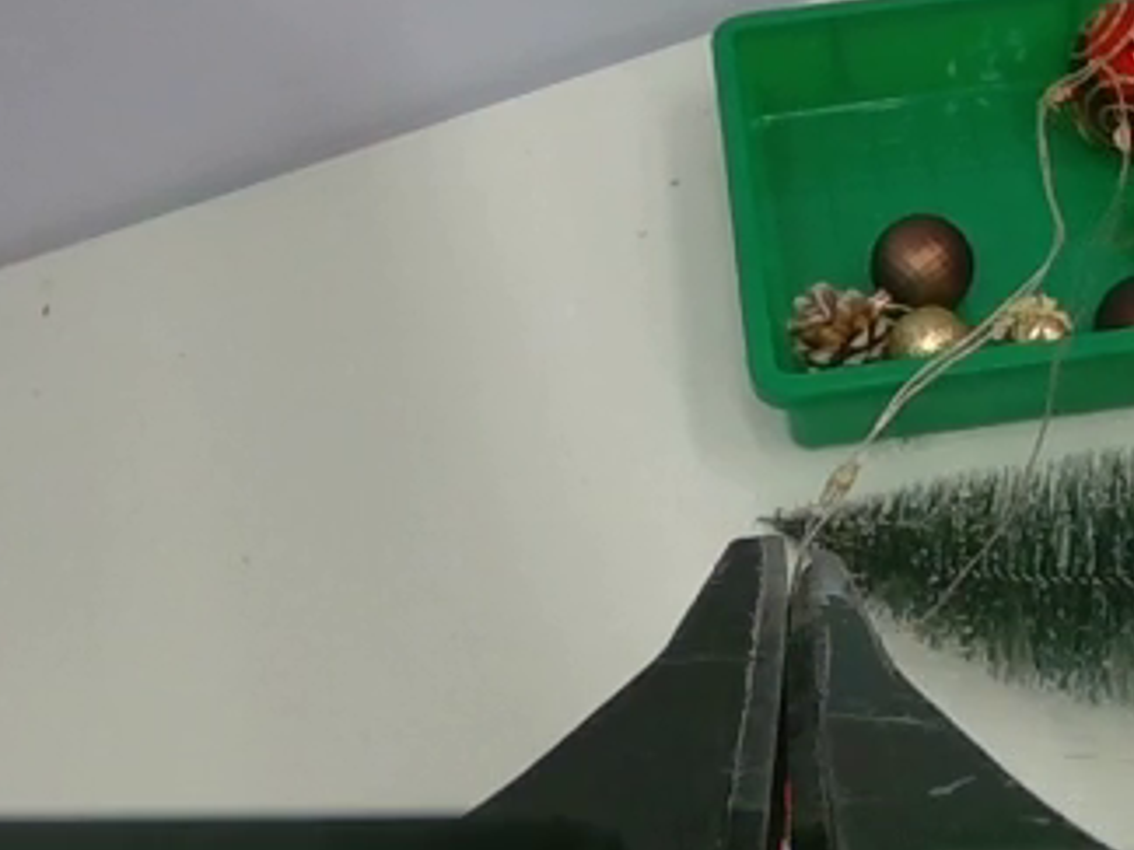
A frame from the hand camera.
1. Quick one: is the brown ball at (922, 253) under 3 cm wide? (Y/N)
N.
2. Need to know the nearer one: the brown ball at (922, 253) or the green tray.
The brown ball is nearer the lens.
3. Measure how far the green tray at (876, 110) and the brown ball at (922, 253) are from each other. Roughly is fine.
About 15 cm apart.
